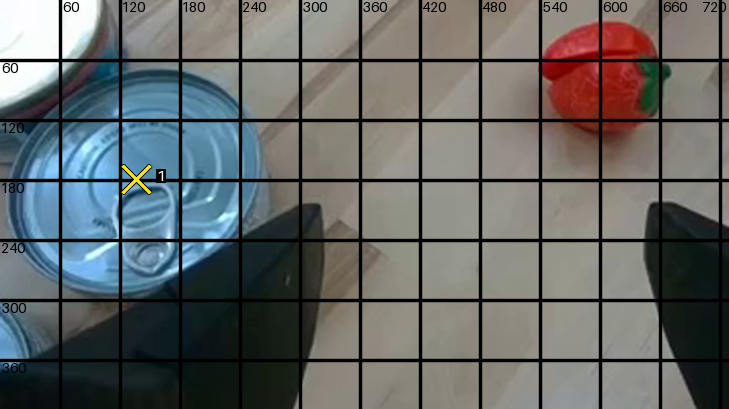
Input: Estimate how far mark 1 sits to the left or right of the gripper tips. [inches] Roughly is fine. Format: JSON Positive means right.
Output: {"right_in": -4}
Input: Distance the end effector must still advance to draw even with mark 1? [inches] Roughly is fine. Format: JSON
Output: {"value_in": 4}
